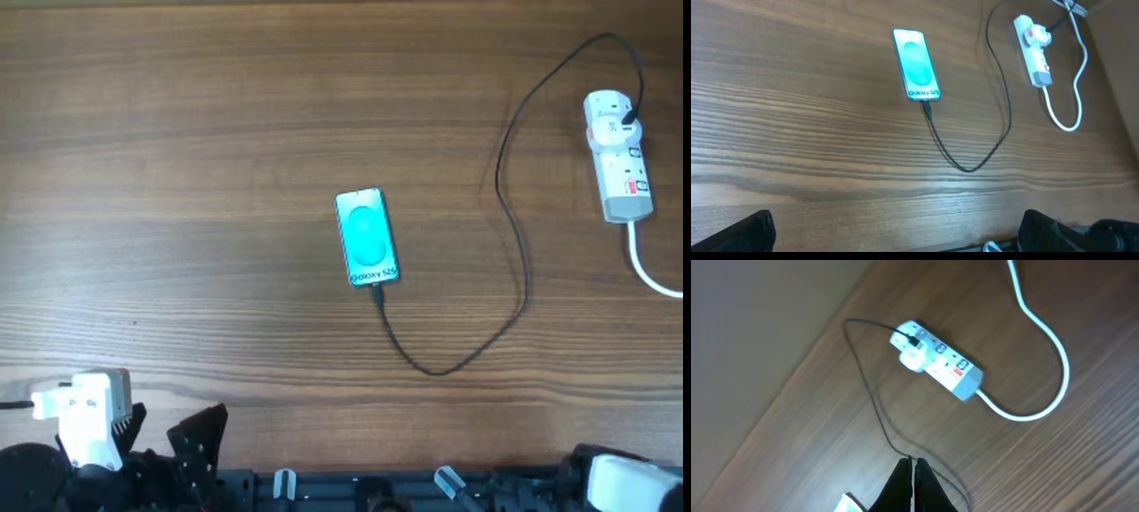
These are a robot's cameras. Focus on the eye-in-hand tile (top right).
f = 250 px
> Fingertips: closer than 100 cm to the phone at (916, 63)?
yes
